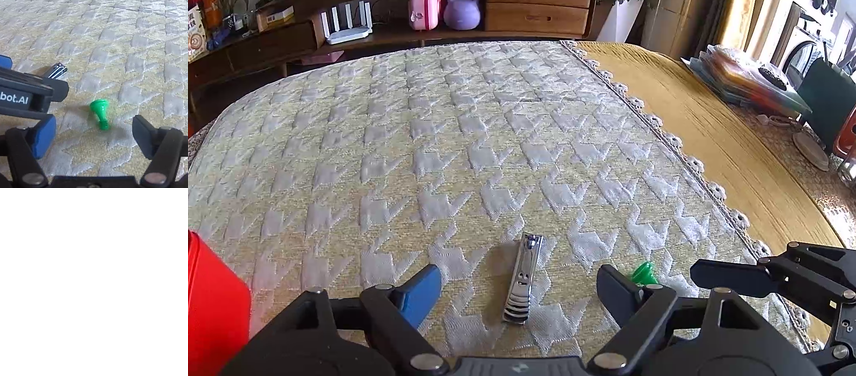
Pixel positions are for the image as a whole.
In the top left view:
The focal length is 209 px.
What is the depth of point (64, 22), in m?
0.31
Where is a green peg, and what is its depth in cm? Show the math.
Pixel: (99, 110)
Opposite edges: (98, 99), (100, 129)
Apparent size = √((100 − 98)² + (129 − 99)²) = 30 px
Physical size ≈ 2.6 cm
Distance = focal length × physical size ÷ apparent size = 209 × 2.6 ÷ 30 = 18.1 cm
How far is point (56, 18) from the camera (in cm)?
32.4
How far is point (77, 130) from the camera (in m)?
0.17
